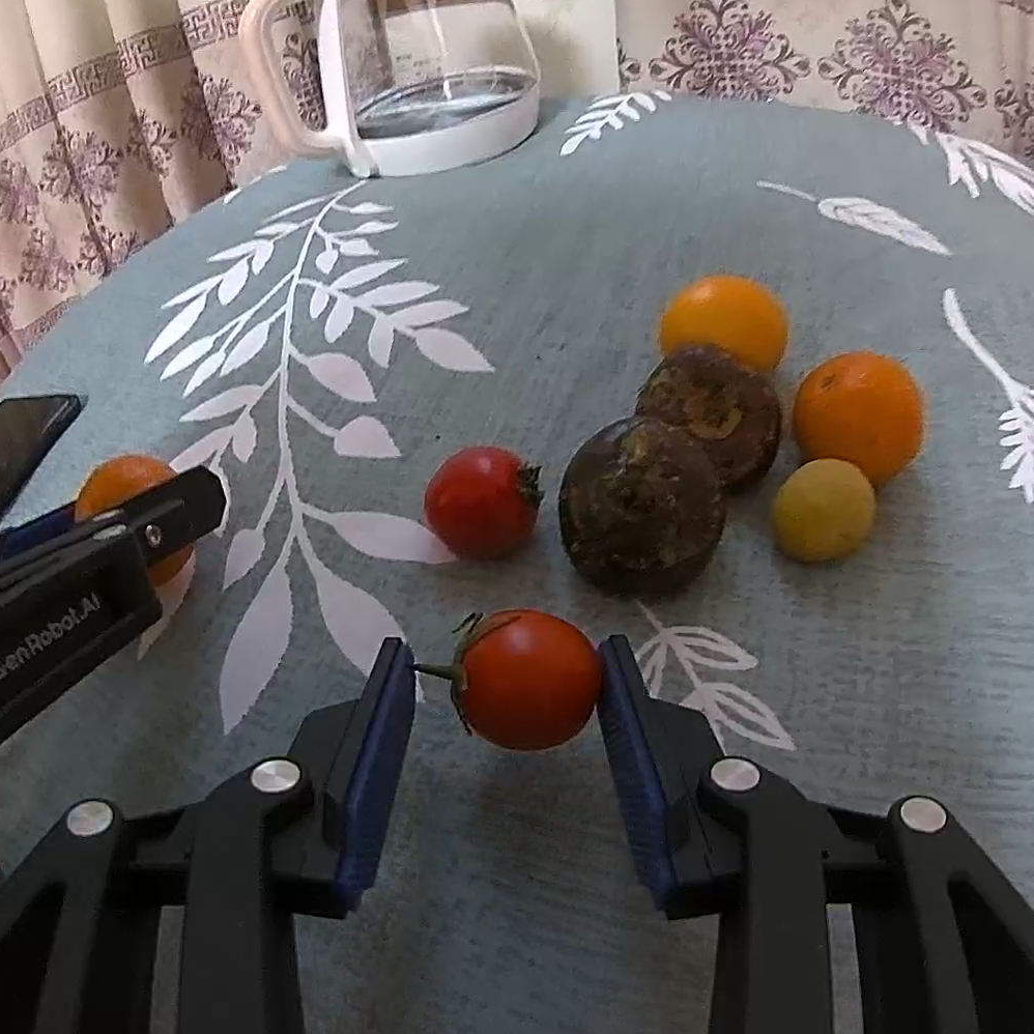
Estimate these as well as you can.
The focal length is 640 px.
**Question:** Which horizontal direction in the frame leads the small red tomato @ [524, 678] to the small yellow fruit @ [822, 507]? Answer in JSON.
**Answer:** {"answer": "right"}

**Question:** Can you tell me if the small red tomato @ [524, 678] is too wide for a gripper that opens to 2 in? Answer in JSON.
**Answer:** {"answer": false}

**Question:** In this photo, which way must the small yellow fruit @ [822, 507] travel vertically to reach the small red tomato @ [524, 678]: up or down? Answer in JSON.
**Answer:** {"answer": "down"}

